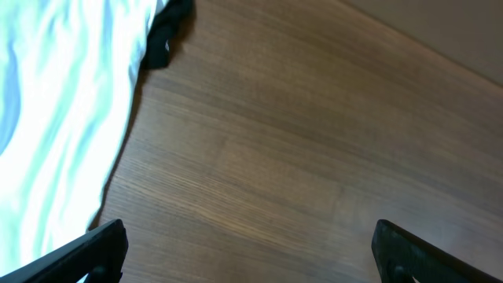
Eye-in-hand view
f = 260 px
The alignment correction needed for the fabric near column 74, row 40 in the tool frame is 19 cm left and 5 cm up.
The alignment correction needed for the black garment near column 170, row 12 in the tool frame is 10 cm left and 8 cm up.
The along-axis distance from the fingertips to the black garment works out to 27 cm.
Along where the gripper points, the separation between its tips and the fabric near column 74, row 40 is 22 cm.
